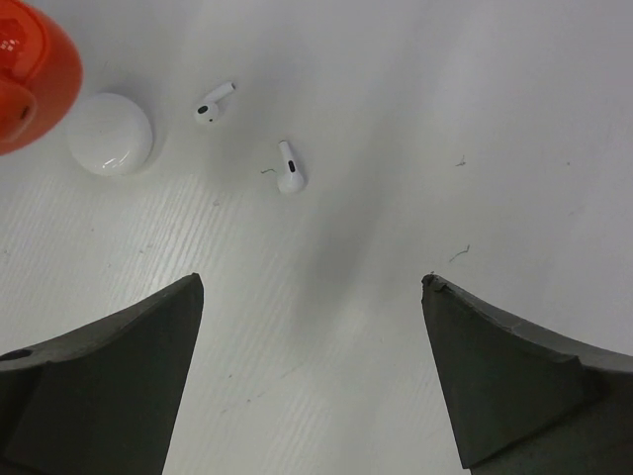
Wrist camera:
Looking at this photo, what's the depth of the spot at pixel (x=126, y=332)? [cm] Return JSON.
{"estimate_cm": 9.0}
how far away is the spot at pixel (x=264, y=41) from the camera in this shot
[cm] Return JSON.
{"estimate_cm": 24.2}
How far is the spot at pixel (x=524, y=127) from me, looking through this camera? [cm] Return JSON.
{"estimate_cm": 24.8}
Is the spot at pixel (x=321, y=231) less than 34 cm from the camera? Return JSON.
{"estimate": true}
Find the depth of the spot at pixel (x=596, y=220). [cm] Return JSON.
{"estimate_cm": 25.3}
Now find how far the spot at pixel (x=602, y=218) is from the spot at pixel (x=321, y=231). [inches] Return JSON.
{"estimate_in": 7.3}
